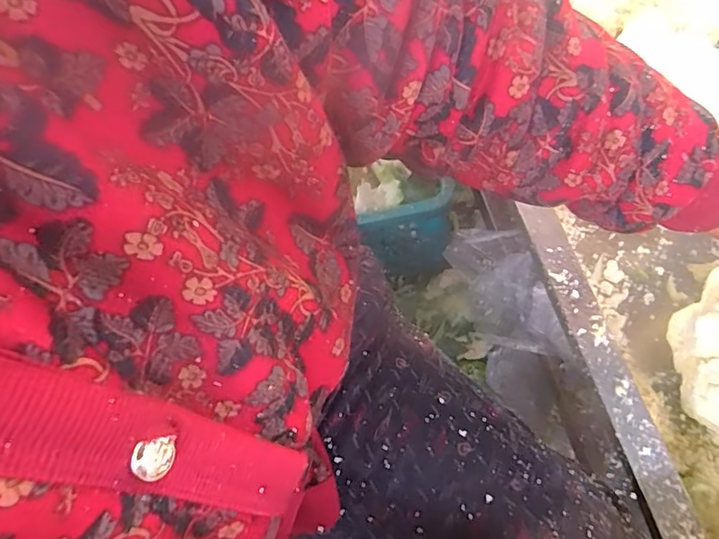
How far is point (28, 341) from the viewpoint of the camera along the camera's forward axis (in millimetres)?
158

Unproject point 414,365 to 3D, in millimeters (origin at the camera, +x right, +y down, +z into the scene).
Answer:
(43, 73, 400)

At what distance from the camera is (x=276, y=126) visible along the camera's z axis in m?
0.195

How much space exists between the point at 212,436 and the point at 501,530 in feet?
0.733

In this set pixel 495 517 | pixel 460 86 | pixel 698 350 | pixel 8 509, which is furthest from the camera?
pixel 698 350

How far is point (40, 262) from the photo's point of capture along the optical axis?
174 millimetres

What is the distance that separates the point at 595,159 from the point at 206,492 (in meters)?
0.261

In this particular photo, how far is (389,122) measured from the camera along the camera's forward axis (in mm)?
243

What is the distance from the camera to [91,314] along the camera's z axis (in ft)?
0.610

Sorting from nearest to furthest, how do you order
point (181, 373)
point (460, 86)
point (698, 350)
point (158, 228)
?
1. point (158, 228)
2. point (181, 373)
3. point (460, 86)
4. point (698, 350)

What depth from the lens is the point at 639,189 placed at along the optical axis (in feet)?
1.001

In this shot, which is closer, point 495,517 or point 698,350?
point 495,517

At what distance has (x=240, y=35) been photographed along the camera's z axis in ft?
0.543

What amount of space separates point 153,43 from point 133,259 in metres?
0.067

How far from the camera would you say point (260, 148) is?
0.667ft

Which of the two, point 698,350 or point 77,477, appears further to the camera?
point 698,350

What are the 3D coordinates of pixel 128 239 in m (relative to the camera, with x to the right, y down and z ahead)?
(-0.071, -0.010, 0.175)

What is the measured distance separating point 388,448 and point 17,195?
0.921ft

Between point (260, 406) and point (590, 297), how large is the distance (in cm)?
31.8

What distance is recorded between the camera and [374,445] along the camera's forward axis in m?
0.372

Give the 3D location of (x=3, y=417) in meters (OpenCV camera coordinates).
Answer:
(-0.089, 0.037, 0.146)

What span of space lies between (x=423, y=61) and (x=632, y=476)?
341 mm
